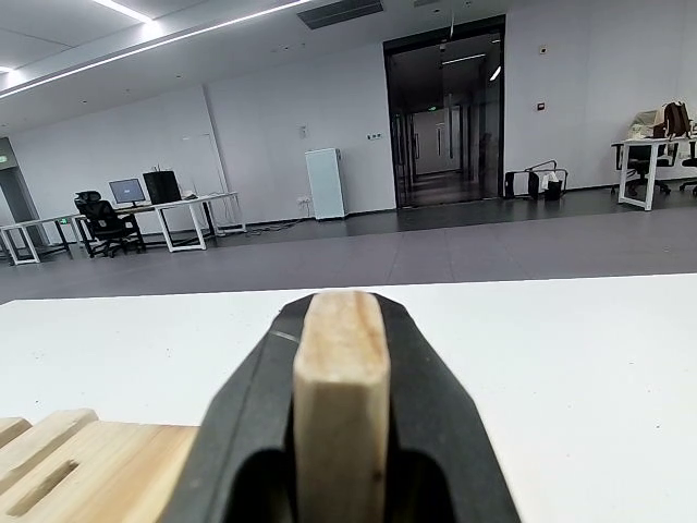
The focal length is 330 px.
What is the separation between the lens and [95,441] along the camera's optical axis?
19.3cm

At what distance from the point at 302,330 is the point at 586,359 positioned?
0.26 m

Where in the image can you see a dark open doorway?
(445, 120)

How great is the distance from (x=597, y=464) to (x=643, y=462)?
0.02 meters

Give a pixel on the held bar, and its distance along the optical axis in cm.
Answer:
(341, 414), 5.8 cm

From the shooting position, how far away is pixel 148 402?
0.27 metres

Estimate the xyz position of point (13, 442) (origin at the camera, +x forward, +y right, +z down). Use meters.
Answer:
(0.205, -0.212, 0.104)

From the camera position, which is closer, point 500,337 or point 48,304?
point 500,337

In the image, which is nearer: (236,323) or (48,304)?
(236,323)

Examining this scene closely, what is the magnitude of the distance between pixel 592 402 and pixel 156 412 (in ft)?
1.00

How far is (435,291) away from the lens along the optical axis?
1.339ft

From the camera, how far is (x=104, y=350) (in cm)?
37.3

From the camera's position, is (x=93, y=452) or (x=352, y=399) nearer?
(x=352, y=399)

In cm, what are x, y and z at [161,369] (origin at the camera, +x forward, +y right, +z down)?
(31.4, -17.6, 8.6)

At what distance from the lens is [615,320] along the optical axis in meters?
0.29

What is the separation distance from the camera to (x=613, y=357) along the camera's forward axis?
0.814ft

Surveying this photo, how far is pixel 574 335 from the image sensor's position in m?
0.28

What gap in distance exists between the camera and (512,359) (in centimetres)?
26.2

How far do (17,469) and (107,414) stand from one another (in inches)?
2.98
